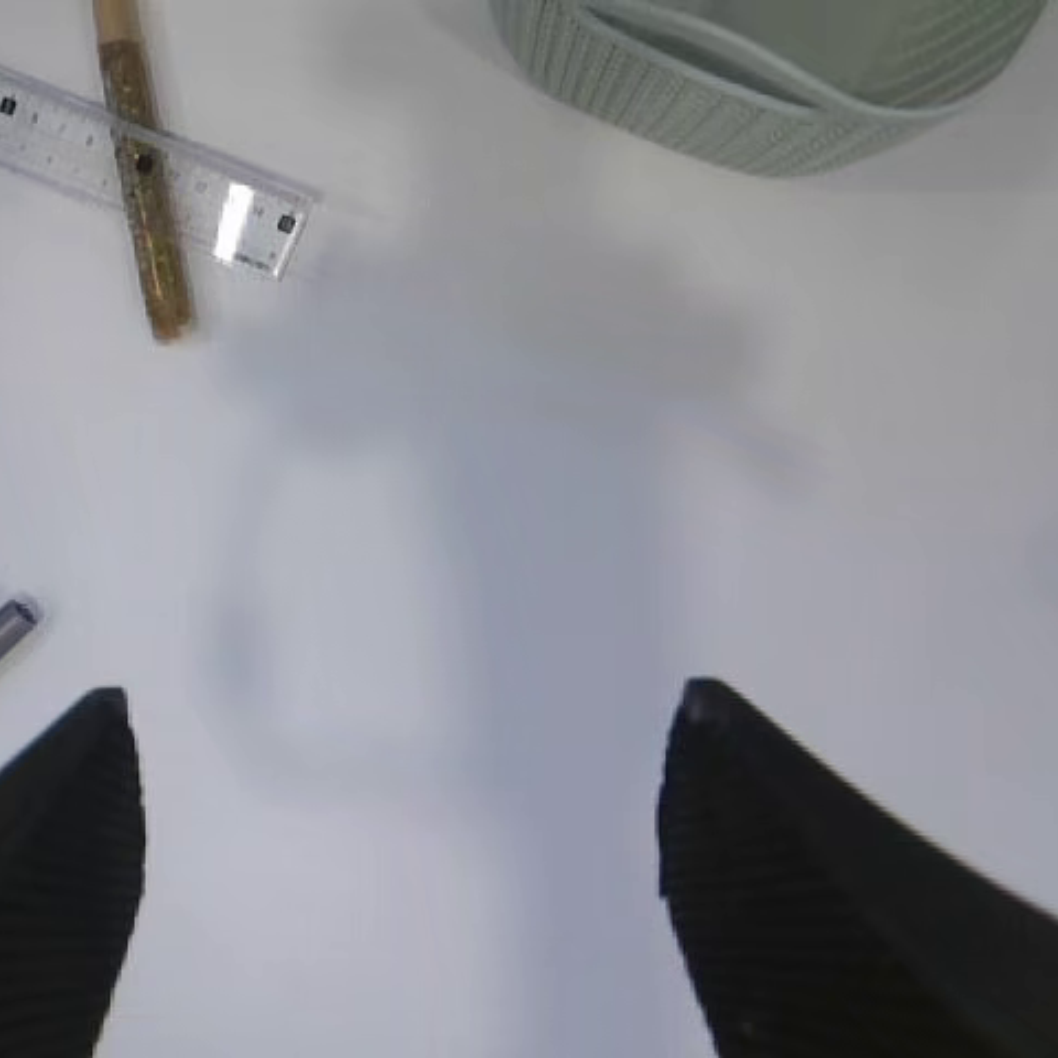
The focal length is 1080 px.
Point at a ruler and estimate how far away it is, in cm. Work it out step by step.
Location: (243, 214)
Edges: (59, 191), (96, 104)
Size in pixels = √((96 − 59)² + (191 − 104)²) = 95 px
Physical size ≈ 3.0 cm
Distance from the camera = focal length × physical size ÷ size in pixels = 1080 × 3.0 ÷ 95 = 34.1 cm
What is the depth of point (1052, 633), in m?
0.352
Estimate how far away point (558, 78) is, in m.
0.340
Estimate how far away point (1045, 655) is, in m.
0.352
